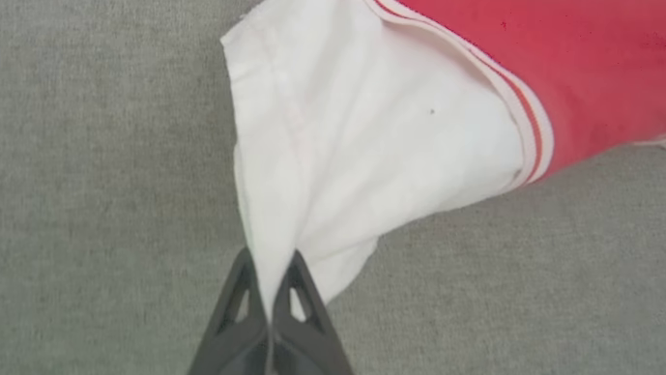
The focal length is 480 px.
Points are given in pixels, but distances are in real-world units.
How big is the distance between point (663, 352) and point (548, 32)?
0.494 feet

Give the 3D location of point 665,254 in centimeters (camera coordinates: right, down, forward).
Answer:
(15.2, 3.1, 23.2)

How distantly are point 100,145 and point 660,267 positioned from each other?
0.826ft

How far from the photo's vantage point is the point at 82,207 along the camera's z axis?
6.76 inches

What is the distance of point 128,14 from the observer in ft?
0.639

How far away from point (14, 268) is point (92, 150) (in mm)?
52

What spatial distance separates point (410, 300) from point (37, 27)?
19.2cm

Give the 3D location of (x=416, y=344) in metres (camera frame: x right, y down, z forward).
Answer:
(0.032, 0.062, 0.194)

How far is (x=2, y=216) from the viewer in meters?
0.164

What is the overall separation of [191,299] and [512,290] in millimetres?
132

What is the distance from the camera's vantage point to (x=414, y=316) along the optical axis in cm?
19.5

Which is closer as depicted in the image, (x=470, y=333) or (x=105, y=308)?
(x=105, y=308)

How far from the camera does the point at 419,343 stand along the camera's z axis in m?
0.194

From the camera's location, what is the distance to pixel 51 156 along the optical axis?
0.173m

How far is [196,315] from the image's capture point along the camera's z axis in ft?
0.570

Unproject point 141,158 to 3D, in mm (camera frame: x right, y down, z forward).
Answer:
(-76, -11, 181)

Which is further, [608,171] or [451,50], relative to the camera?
[608,171]

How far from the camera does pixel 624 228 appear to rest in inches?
8.97

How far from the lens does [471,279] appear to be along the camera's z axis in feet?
0.669
